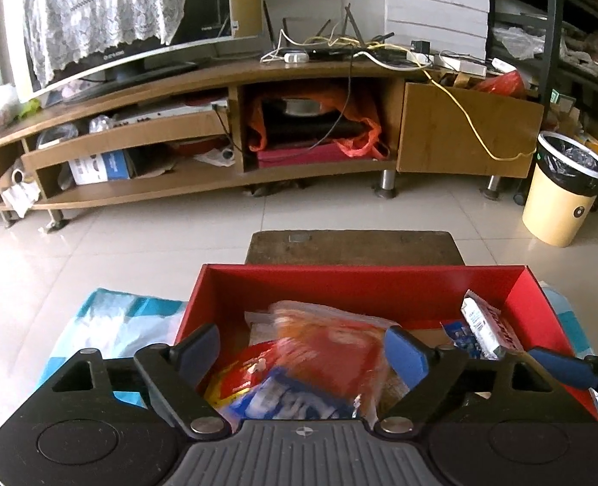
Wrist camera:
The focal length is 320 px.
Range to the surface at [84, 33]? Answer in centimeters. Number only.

66

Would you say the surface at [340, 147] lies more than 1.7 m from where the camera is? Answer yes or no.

No

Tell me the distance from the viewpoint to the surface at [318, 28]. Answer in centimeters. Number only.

89

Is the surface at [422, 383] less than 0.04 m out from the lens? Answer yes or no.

No

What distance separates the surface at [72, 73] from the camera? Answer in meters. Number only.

0.74

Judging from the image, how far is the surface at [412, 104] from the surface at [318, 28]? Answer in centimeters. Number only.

49

